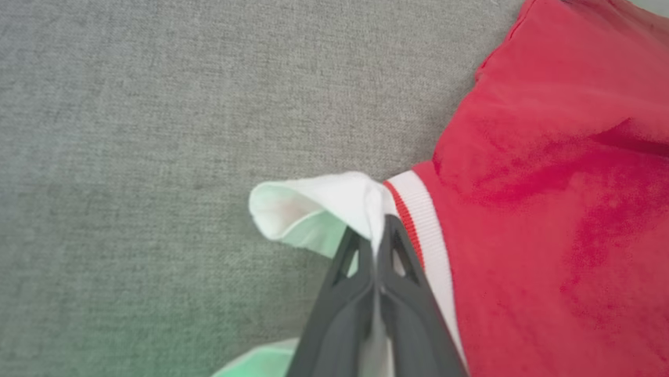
the surface at [447, 100] distance from lens: 159 mm.
nearest pick (the surface at [12, 293], the surface at [104, 87]): The surface at [12, 293].
nearer item, the surface at [110, 66] vs the surface at [604, 96]: The surface at [110, 66].
the surface at [182, 172] camera distance: 127 mm.
the surface at [170, 81] observed depth: 140 mm.
the surface at [104, 87]–the surface at [182, 172] distance: 42 mm.
